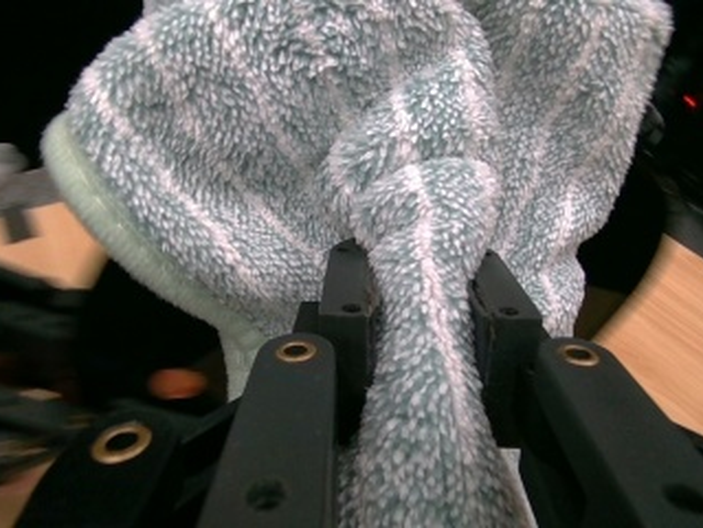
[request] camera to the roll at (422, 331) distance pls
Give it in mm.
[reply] Roughly 83mm.
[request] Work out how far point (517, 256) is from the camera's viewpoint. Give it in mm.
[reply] Approximately 128mm.
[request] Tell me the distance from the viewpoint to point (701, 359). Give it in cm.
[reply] That's 35.4cm.
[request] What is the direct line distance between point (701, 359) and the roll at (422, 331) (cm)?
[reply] 37.8cm or so.
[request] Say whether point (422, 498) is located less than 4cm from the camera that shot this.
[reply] no
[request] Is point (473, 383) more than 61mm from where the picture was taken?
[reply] yes
